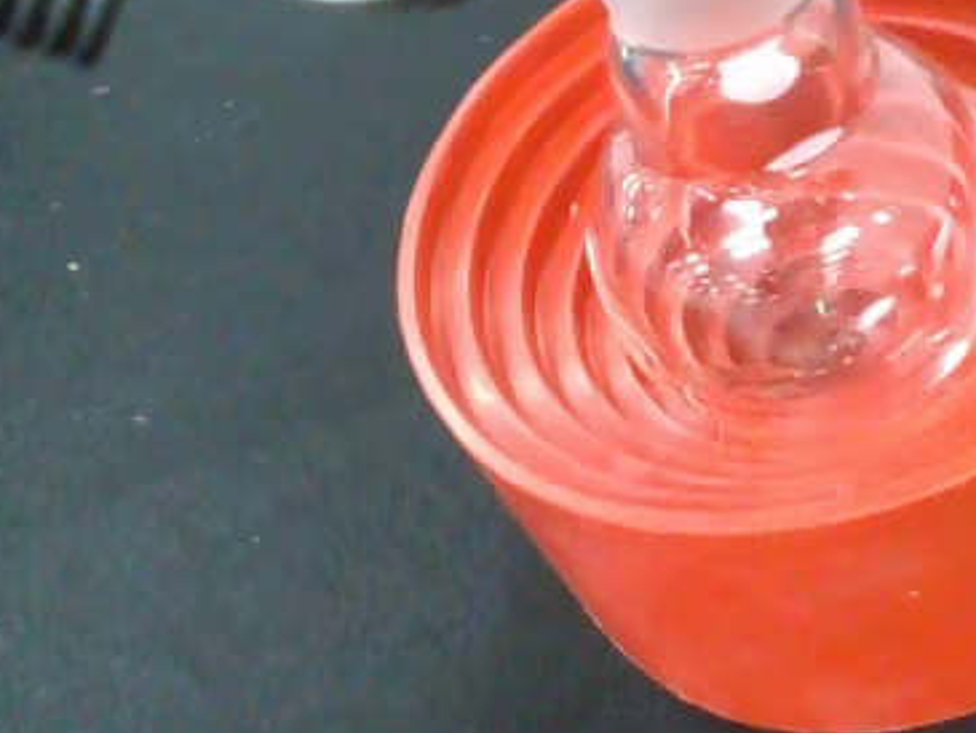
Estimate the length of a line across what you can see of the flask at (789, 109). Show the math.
Physical span ≈ 3.9 cm
Edges: (617, 121), (967, 97)
Span in the image = √((967 - 617)² + (121 - 97)²) = 351 px
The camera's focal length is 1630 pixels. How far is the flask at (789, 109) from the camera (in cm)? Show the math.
Distance = focal length × physical span / span in the image = 1630 × 3.9 / 351 = 18.1 cm
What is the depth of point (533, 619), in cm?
22.3
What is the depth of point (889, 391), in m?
0.18
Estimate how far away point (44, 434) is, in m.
0.27
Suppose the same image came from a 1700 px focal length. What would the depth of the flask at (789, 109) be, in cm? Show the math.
Distance = focal length × physical span / span in the image = 1700 × 3.9 / 351 = 18.9 cm
